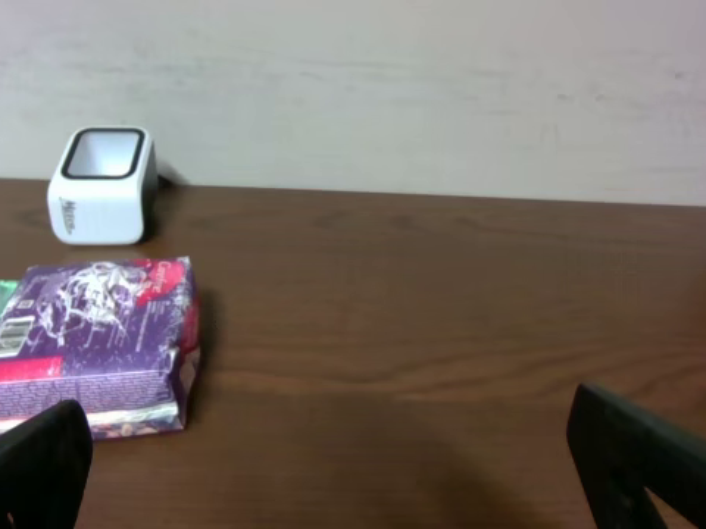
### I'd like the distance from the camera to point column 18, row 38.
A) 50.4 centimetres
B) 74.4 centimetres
A

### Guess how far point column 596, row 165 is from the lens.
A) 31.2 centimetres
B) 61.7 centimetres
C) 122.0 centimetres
B

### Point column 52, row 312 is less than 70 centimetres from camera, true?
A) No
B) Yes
B

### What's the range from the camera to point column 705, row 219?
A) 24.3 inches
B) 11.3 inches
A

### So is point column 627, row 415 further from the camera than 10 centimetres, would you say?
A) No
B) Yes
A

